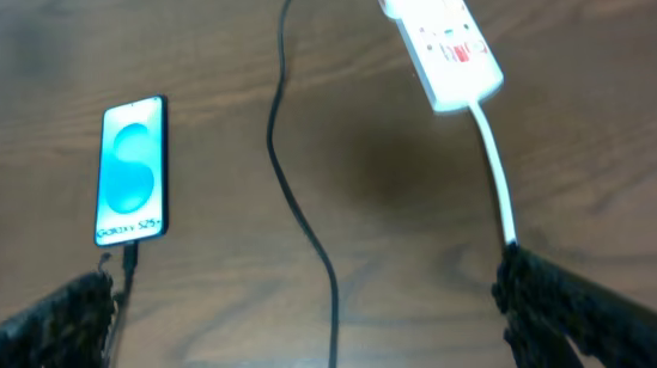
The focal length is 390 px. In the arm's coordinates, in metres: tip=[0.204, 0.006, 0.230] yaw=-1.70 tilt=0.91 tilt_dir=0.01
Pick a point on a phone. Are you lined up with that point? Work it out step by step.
Phone: at (132, 188)
Where the gripper would land if it went straight down: (342, 330)
Error right in the image ≈ -0.199 m
Error up in the image ≈ 0.129 m
Image right, in the arm's axes = (cos(yaw), sin(yaw)) = (cos(-1.70), sin(-1.70)) = (-0.129, -0.992)
Image up, in the arm's axes = (-sin(yaw), cos(yaw)) = (0.992, -0.129)
Move = error right * image right + error up * image up = -0.199 * (-0.129, -0.992) + 0.129 * (0.992, -0.129) = (0.154, 0.181) m
New position = tip + move = (0.204, 0.006) + (0.154, 0.181) = (0.358, 0.187) m
Distance to move = sqrt(0.154^2 + 0.181^2) = 0.238 m
Lined up (within 0.02 m)? 0.238 >= 0.02, so no
